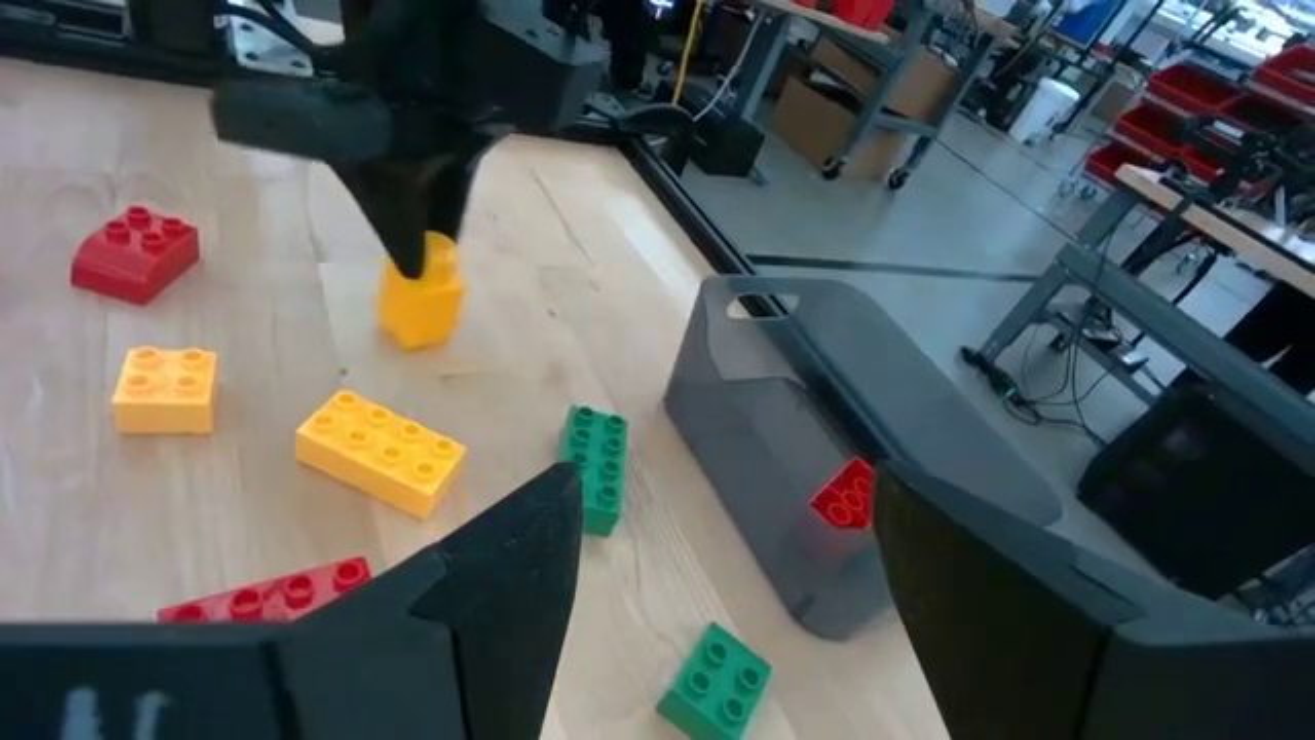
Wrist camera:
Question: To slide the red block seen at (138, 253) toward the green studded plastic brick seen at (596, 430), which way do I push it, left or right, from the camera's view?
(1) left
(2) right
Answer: 2

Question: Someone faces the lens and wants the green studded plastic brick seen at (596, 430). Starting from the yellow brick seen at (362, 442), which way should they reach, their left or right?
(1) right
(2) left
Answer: 2

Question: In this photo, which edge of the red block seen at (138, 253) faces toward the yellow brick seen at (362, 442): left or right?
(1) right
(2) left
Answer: 1

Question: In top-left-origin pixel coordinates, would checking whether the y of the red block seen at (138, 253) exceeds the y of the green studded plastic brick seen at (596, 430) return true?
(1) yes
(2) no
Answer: 2

